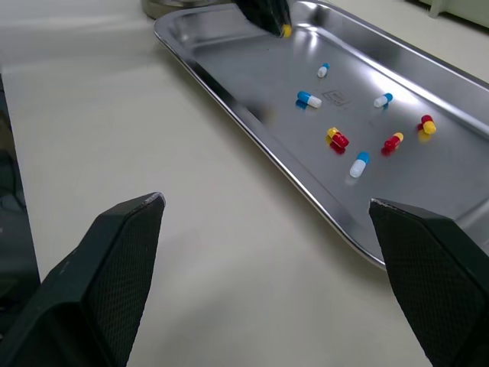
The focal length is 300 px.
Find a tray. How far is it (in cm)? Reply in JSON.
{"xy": [254, 72], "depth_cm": 26.7}
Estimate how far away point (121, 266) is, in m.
0.067
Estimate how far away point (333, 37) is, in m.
0.331
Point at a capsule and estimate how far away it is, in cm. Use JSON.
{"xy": [313, 101], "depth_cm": 23.7}
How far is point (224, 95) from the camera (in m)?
0.201
